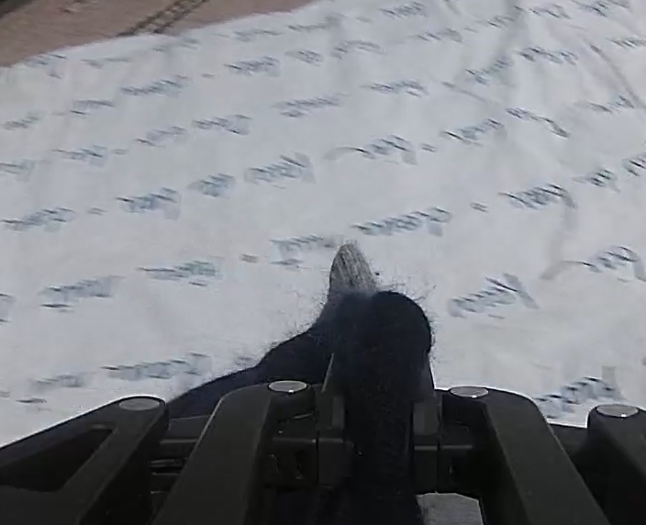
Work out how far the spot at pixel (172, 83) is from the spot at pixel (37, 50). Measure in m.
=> 0.370 m.
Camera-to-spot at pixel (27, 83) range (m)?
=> 0.542 m.
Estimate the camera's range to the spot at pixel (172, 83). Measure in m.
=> 0.514 m.
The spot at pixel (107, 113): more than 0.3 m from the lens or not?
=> Yep.
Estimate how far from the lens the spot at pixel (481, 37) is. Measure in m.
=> 0.503 m.
